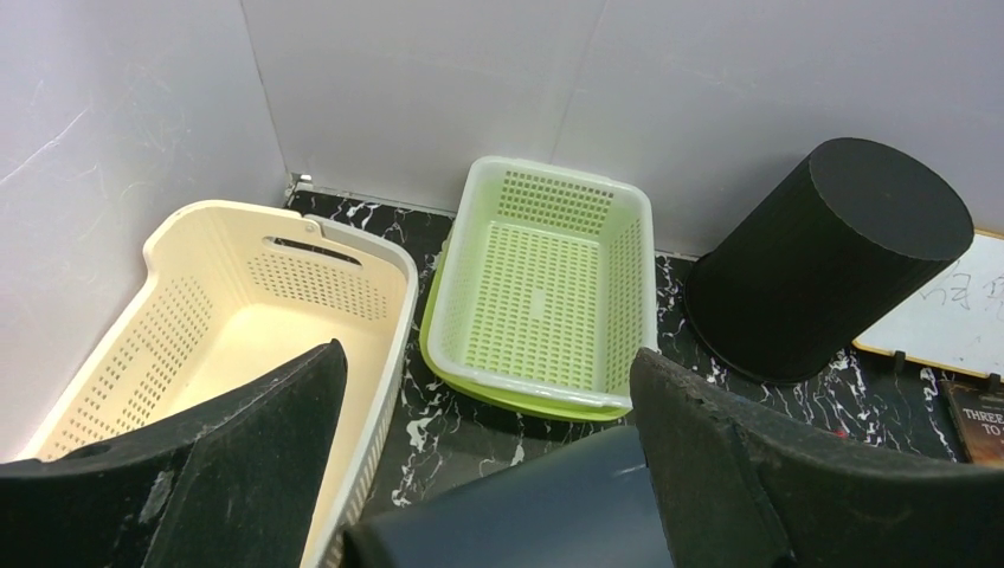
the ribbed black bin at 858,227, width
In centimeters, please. 19.0 cm
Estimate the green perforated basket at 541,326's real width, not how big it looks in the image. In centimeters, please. 26.7 cm
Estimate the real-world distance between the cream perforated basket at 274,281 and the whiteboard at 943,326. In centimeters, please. 94.3 cm
